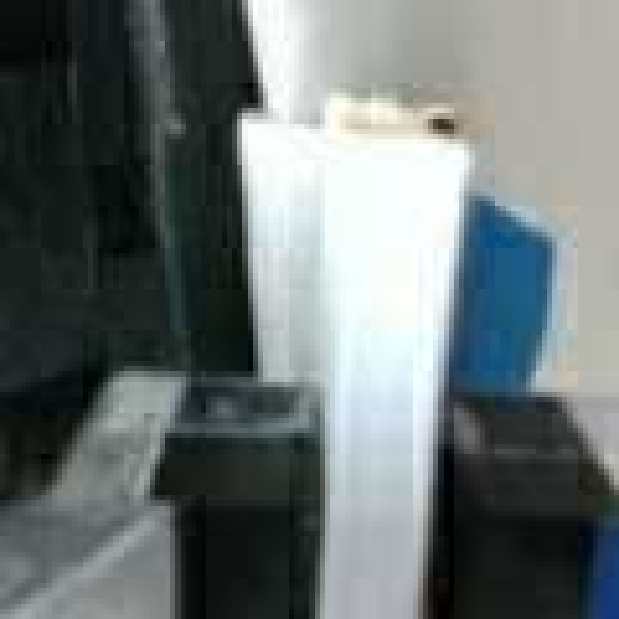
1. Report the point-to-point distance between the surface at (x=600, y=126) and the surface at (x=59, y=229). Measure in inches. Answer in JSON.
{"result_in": 7}
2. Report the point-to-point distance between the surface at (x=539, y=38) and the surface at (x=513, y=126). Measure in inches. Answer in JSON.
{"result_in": 1}
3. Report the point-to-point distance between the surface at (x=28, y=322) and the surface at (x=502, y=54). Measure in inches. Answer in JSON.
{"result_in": 7}
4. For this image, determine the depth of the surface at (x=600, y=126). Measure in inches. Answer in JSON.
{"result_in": 10}
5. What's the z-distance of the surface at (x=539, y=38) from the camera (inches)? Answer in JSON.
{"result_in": 10}
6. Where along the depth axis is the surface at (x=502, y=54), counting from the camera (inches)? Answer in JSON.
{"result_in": 10}
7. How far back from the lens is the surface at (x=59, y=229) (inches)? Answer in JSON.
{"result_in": 9}
